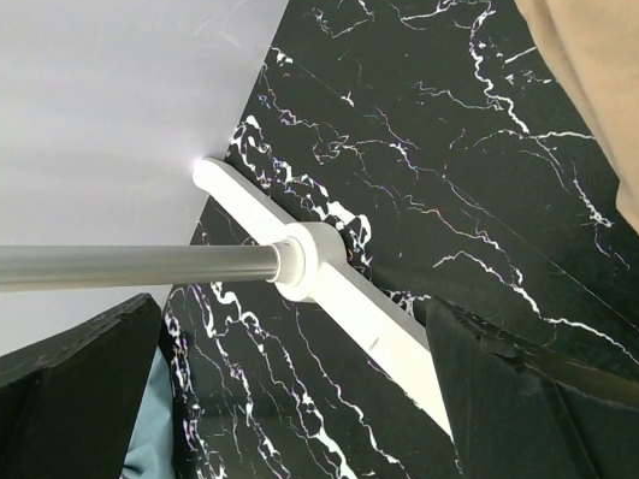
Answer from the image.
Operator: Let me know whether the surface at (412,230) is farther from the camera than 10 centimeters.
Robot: yes
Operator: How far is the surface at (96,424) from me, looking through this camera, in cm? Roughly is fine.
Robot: Close to 10 centimeters.
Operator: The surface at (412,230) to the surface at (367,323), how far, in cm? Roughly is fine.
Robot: About 6 centimeters.
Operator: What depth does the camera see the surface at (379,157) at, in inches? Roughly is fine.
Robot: It's roughly 12 inches from the lens.
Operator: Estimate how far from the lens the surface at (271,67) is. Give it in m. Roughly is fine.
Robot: Estimated at 0.42 meters.
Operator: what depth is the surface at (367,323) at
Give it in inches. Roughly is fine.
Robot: 11 inches.
